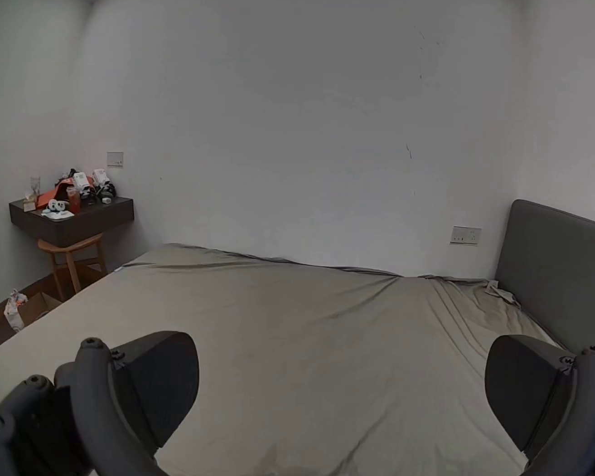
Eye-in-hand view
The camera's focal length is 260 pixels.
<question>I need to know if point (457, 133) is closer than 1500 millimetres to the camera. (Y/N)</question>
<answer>Y</answer>
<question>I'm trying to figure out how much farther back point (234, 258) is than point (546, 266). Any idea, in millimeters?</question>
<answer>641 millimetres</answer>
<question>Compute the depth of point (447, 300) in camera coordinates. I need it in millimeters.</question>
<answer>1046 millimetres</answer>
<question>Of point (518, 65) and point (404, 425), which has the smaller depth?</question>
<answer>point (404, 425)</answer>
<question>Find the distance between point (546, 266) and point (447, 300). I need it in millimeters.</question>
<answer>499 millimetres</answer>
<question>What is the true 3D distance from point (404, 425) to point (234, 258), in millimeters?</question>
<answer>1131 millimetres</answer>
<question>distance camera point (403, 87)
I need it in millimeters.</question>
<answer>1020 millimetres</answer>
